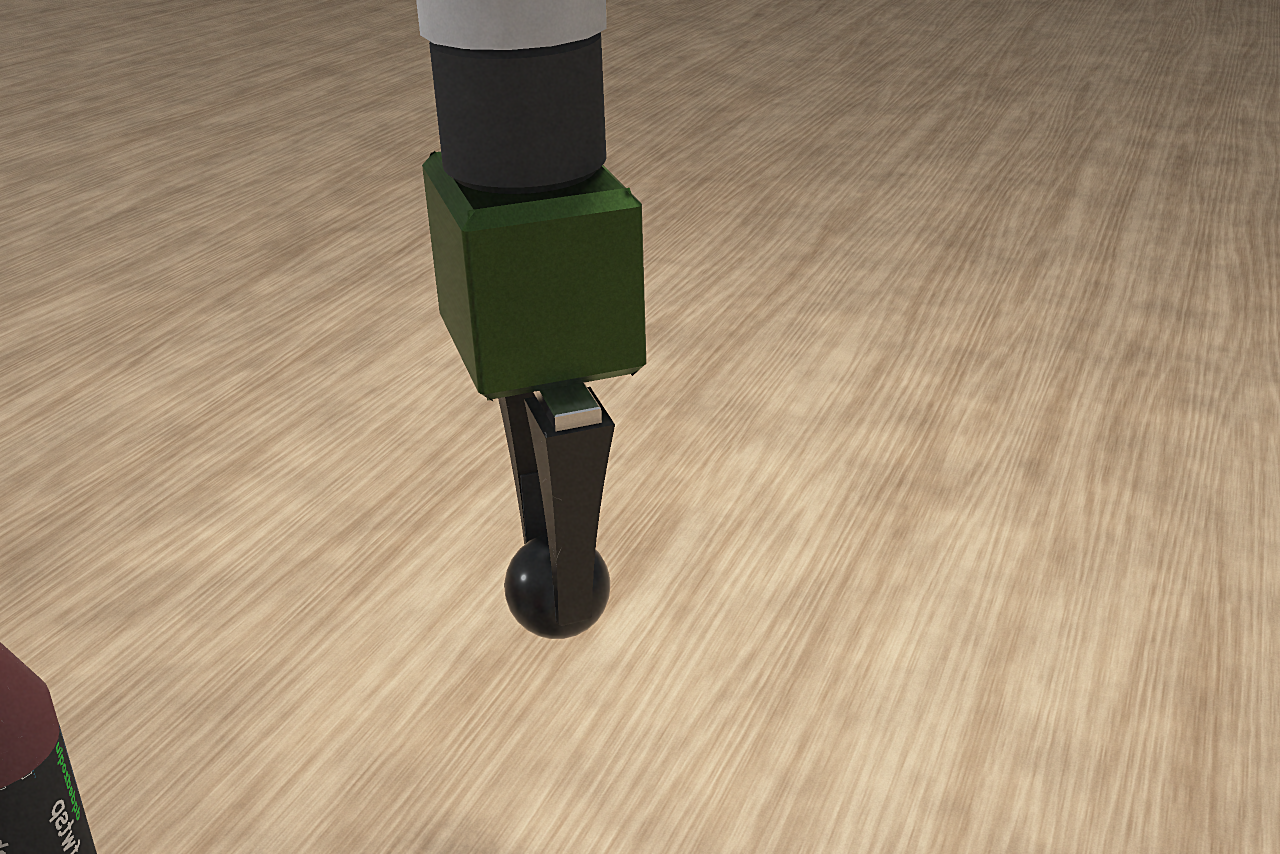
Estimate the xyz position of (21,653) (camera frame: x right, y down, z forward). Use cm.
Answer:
(-34.1, 12.5, 70.4)

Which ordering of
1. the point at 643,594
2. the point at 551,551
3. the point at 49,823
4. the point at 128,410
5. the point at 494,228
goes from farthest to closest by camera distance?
the point at 128,410
the point at 643,594
the point at 49,823
the point at 551,551
the point at 494,228

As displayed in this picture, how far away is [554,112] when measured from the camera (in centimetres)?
36.8

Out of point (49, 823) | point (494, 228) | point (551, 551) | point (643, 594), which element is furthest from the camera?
point (643, 594)

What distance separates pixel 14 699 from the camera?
0.48 m

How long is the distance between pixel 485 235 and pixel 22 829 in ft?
1.01

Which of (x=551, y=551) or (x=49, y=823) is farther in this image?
(x=49, y=823)

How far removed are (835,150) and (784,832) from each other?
3.587ft

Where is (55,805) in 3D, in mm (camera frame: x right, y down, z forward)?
(-229, 148, 500)

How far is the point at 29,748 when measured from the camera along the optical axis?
1.580 feet

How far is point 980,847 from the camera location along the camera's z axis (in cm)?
58.0

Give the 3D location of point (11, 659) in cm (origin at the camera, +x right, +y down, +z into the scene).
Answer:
(-23.8, 8.8, 48.4)

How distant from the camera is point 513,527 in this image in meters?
0.81

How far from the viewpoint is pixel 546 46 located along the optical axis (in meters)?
0.36

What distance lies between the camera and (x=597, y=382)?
0.99 metres

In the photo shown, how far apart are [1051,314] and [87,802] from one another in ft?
2.76

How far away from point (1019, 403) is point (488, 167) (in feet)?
2.21

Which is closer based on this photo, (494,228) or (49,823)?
(494,228)

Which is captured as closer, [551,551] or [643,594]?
[551,551]

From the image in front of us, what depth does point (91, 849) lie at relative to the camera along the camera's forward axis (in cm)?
53.1

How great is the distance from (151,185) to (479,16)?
119.8 centimetres

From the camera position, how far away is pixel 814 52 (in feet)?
6.55

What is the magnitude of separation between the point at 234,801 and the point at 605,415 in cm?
32.8
